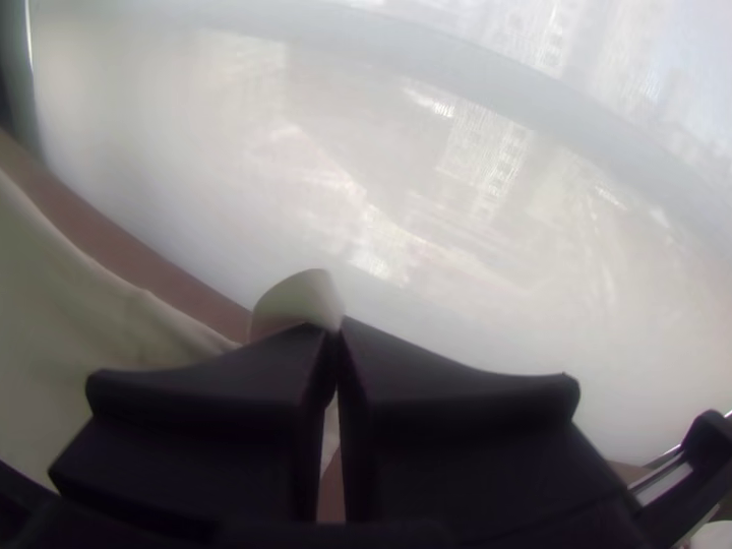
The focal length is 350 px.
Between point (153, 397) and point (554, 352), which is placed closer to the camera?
point (153, 397)

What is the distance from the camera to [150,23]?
0.33 meters

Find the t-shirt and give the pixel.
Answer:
(298,301)

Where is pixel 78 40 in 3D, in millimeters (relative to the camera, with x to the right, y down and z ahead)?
(-539, -428, 373)

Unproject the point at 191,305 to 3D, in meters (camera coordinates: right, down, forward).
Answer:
(-0.133, 0.027, 0.245)

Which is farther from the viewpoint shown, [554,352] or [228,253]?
[228,253]

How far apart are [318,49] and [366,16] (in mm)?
63

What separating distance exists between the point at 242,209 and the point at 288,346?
458mm

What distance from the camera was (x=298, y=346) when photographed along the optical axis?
7.2 centimetres

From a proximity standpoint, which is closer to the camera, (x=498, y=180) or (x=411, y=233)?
(x=498, y=180)

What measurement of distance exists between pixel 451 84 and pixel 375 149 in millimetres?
109

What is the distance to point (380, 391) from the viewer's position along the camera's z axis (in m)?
0.05

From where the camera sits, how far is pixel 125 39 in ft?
1.15

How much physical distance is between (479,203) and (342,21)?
238mm

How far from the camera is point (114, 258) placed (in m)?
0.25

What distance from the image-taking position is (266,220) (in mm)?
477

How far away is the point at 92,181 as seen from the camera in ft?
2.04

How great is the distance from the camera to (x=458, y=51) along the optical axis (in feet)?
0.89
